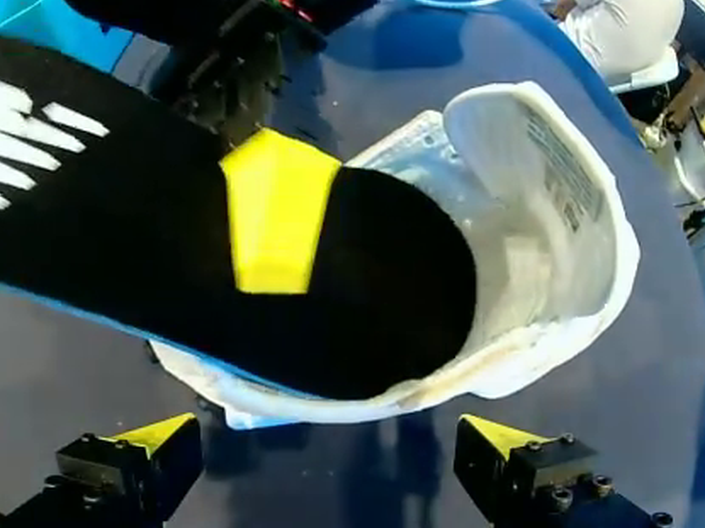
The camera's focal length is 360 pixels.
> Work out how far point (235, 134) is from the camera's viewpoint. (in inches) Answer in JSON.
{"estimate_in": 3.4}
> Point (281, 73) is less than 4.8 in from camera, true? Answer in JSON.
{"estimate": true}
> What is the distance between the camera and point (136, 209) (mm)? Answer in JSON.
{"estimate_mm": 65}
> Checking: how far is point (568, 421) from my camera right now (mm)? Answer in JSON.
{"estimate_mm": 196}
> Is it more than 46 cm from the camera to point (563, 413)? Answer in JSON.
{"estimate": false}
